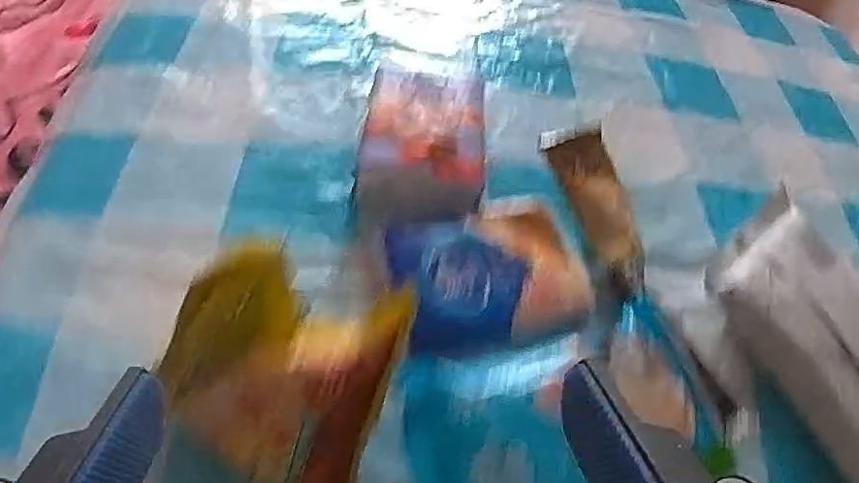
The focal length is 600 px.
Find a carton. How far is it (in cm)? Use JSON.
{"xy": [425, 150], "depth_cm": 24.4}
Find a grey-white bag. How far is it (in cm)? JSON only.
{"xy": [806, 339], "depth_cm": 19.0}
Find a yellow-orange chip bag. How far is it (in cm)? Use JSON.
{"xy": [289, 405], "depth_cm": 16.7}
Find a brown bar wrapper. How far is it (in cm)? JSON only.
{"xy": [597, 203], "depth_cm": 23.2}
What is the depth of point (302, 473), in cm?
16.7
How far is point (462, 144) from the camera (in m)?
0.247
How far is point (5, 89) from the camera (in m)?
0.457
